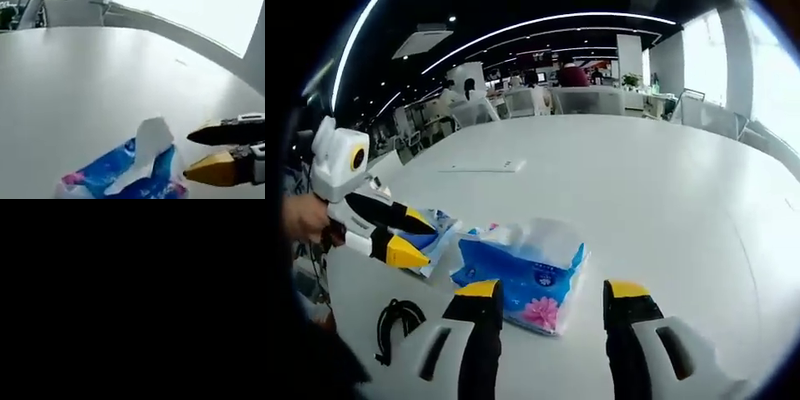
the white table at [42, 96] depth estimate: 13.3 in
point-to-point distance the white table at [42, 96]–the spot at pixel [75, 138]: 5.0 in
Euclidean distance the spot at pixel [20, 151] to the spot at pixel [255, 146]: 10.5 in
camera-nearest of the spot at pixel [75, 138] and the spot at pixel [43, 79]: the spot at pixel [75, 138]
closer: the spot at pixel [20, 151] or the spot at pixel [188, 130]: the spot at pixel [20, 151]
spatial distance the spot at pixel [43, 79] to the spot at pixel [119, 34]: 22.3 in
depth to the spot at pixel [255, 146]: 5.8 in
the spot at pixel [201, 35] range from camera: 75.4 in
